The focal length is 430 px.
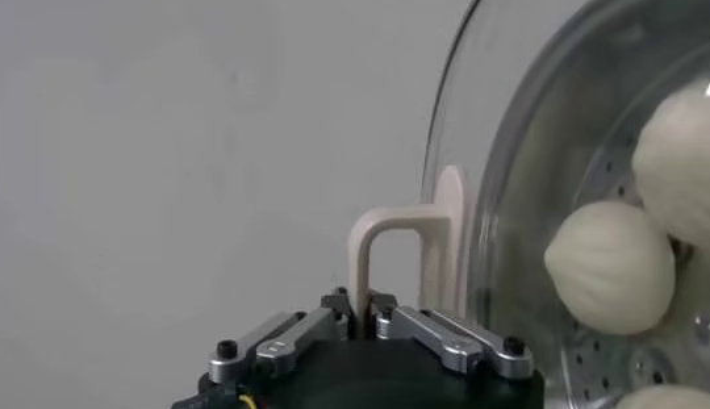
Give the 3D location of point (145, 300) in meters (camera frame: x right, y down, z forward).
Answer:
(-0.260, 0.118, 0.522)

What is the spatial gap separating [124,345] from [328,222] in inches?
11.79

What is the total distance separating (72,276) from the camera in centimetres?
51.8

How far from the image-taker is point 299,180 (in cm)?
51.2

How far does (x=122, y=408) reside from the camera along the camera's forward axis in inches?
21.08

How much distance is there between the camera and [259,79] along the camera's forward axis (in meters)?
0.496

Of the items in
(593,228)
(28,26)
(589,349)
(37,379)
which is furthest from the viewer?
(37,379)

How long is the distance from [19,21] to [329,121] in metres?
0.385

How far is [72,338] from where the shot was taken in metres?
0.526

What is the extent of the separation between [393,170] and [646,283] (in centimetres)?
31.4

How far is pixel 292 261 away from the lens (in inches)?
20.59

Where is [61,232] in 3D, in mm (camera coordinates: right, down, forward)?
(-362, 34, 511)

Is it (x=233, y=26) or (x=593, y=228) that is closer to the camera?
(x=593, y=228)

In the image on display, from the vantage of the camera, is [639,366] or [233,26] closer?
[639,366]

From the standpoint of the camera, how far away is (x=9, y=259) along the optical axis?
51.4 centimetres

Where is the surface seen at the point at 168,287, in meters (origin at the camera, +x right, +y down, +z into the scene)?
(-0.229, 0.101, 0.520)

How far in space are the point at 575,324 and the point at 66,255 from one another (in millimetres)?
552

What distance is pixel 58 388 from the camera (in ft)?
1.747

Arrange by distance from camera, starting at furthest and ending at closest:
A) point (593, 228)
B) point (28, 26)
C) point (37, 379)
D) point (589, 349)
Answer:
point (37, 379), point (28, 26), point (589, 349), point (593, 228)

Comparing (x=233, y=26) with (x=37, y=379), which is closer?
(x=233, y=26)

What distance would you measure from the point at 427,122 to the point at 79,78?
416 mm

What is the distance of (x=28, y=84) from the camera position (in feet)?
1.609

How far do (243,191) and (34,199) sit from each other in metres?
0.260
